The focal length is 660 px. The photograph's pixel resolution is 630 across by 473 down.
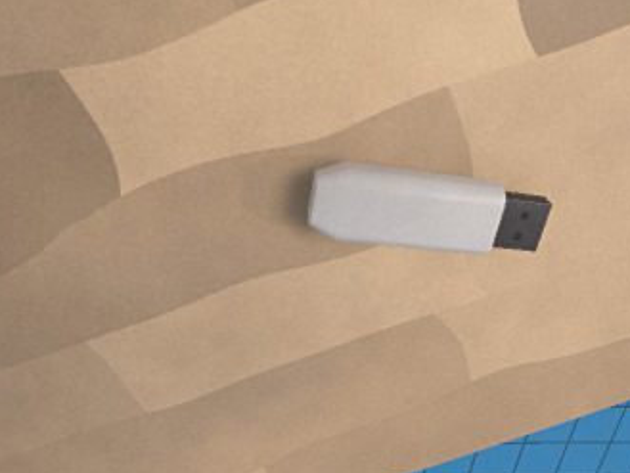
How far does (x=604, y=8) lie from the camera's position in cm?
12.8

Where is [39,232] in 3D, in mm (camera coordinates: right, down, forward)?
(-55, -1, 140)

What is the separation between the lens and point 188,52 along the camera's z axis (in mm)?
126

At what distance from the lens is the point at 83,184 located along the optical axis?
0.136 metres

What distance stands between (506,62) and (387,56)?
0.024m

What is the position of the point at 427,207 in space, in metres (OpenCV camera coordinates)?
(0.023, -0.006, 0.134)

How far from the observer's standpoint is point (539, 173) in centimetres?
14.3

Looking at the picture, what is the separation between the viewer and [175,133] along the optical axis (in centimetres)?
13.3

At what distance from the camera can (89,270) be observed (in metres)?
0.145

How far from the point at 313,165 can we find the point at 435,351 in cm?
5.9

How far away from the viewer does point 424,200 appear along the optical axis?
13.3 cm

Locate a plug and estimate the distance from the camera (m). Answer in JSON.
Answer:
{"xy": [424, 209], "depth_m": 0.134}

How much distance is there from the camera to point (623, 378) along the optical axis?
0.572 ft
